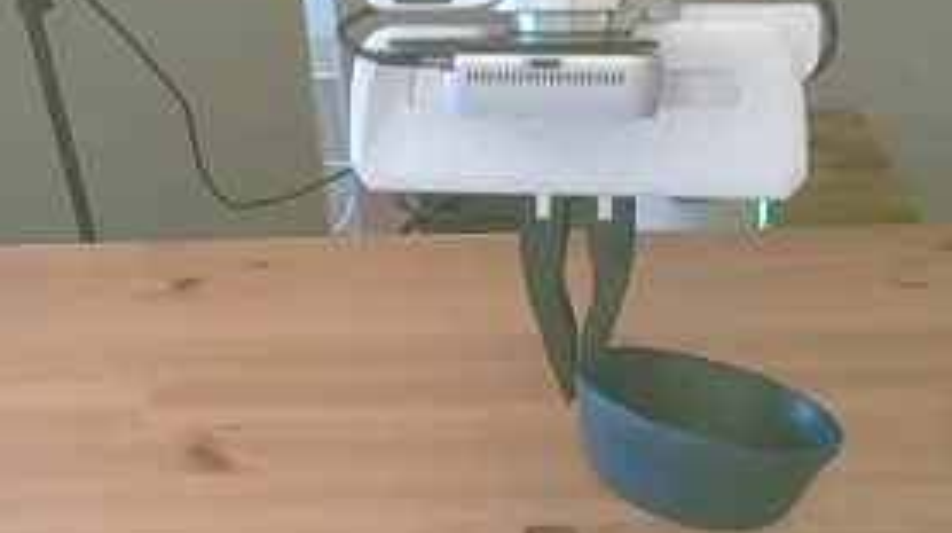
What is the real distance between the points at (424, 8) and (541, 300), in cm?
13.7
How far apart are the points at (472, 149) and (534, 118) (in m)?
0.031
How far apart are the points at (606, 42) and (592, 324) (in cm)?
12.5
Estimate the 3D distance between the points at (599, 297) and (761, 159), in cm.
9.3
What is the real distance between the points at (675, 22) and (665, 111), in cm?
3.6
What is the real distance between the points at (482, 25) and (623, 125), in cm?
7.2
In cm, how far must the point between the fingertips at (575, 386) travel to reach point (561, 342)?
2.7
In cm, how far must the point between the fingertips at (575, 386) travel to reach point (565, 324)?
3.5
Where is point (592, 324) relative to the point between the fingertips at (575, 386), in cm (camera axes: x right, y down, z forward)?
0.6, -2.8, -2.2
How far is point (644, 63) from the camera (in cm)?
55.7
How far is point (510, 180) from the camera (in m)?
0.582
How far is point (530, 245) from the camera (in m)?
0.595
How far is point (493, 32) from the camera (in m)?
0.563
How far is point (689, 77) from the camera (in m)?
0.554
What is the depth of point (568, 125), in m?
0.569
